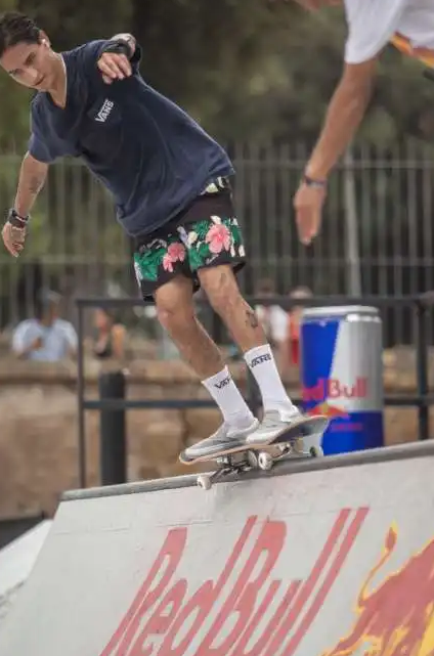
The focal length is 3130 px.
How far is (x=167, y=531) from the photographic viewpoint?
373 inches

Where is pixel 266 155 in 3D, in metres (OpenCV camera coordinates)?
(0.41, -1.43, 25.81)

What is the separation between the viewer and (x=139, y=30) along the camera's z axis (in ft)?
118

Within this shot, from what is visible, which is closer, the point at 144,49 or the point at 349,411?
the point at 349,411

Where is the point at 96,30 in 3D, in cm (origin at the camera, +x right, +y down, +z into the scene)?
(-133, -330, 3468)

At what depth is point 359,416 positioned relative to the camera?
14.3 m

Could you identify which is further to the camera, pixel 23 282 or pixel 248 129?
pixel 248 129

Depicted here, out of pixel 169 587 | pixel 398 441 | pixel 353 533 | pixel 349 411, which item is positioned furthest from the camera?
pixel 398 441

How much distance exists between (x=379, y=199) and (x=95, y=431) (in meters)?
5.24

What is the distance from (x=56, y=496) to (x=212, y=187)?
13542mm

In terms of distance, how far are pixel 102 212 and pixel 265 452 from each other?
17.0 meters

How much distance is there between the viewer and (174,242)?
10057mm

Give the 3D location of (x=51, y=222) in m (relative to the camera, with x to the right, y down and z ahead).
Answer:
(-1.40, -0.89, 26.41)

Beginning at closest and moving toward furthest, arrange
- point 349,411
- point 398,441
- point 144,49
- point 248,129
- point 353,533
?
1. point 353,533
2. point 349,411
3. point 398,441
4. point 144,49
5. point 248,129

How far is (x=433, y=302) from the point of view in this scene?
14407 millimetres

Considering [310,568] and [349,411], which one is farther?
[349,411]

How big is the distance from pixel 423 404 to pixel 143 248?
4697 millimetres

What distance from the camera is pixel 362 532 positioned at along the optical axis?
7.60 m

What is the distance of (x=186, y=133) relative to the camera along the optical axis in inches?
400

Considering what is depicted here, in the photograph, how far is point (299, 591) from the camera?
796 cm

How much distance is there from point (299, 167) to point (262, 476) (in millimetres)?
17203

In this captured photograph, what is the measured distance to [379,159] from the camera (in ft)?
87.1

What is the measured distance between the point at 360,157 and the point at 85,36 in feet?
28.0
